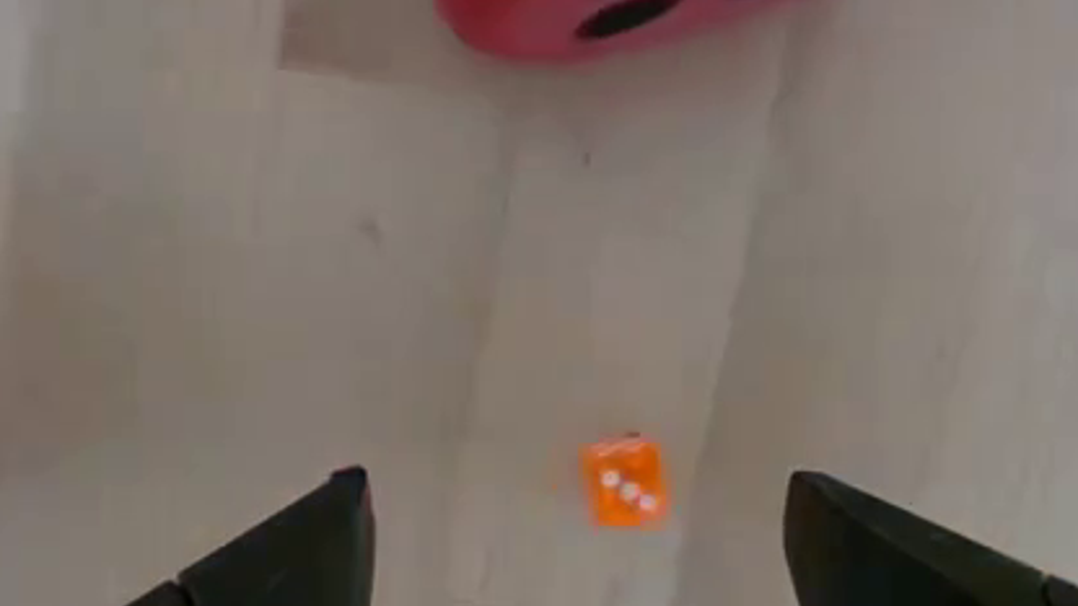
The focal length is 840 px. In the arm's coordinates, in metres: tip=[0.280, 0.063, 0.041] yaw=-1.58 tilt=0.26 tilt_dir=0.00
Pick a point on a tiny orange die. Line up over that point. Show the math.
Tiny orange die: pixel (623, 480)
Where the gripper would land: (565, 429)
Gap right in the image ≈ 0.012 m
Gap up in the image ≈ -0.010 m
Image right, in the arm's axes = (cos(yaw), sin(yaw)) = (cos(-1.58), sin(-1.58)) = (-0.009, -1.000)
Image up, in the arm's axes = (-sin(yaw), cos(yaw)) = (1.000, -0.009)
Move = gap right × image right + gap up × image up = 0.012 × (-0.009, -1.000) + (-0.010) × (1.000, -0.009) = (-0.010, -0.012) m
Target = tip + move = (0.280, 0.063) + (-0.010, -0.012) = (0.270, 0.051) m
Distance to move = √((-0.010)² + (-0.012)²) = 0.016 m
Already lined up (within 0.02 m)? 0.016 < 0.02, so yes
